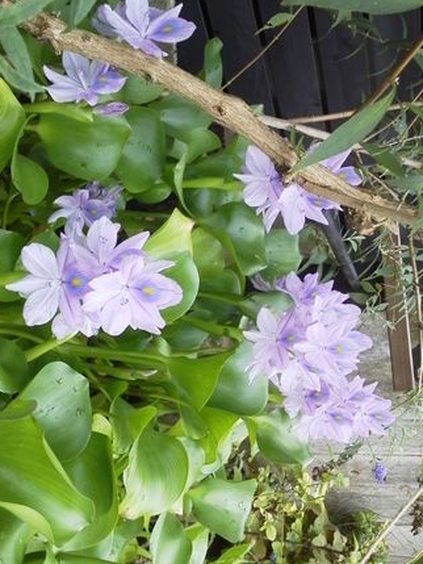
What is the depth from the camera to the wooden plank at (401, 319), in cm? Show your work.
Edges: (391, 232), (403, 392)
True size across the line of sight ≈ 29.9 cm
Apparent size = sqrt((403 - 391)^2 + (392 - 232)^2) = 160 px
Focal length ≈ 800 px
Distance from the camera = focal length * true size / apparent size = 800 * 29.9 / 160 = 149.5 cm
